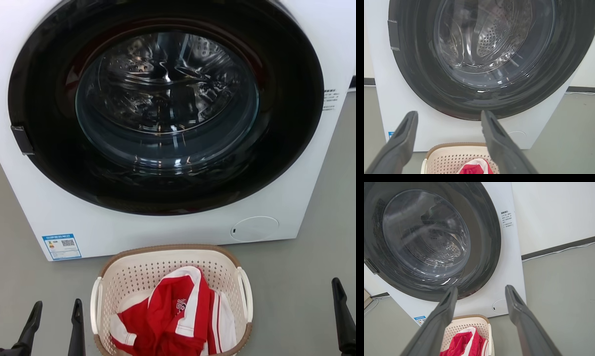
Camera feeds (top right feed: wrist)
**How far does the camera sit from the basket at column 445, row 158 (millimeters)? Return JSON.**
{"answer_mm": 507}

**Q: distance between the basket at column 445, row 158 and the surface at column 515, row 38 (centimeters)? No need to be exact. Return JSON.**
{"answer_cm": 43}

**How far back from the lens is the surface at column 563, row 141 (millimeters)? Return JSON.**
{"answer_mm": 873}

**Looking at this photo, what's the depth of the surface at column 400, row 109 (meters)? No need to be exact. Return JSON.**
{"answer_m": 0.46}

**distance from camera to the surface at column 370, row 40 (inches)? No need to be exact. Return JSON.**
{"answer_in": 13}

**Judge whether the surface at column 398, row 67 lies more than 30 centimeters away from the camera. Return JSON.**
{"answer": true}

